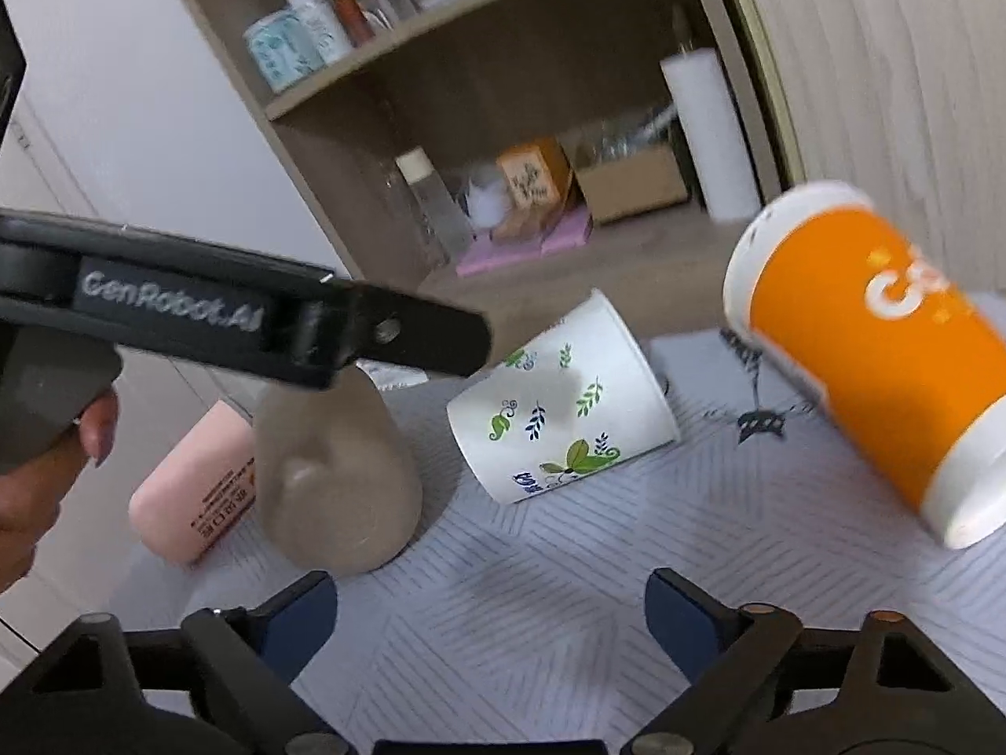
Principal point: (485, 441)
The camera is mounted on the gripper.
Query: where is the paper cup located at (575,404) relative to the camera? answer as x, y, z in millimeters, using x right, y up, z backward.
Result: 33, 17, -218
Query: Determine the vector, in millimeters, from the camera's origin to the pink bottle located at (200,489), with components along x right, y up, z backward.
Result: -174, -25, -326
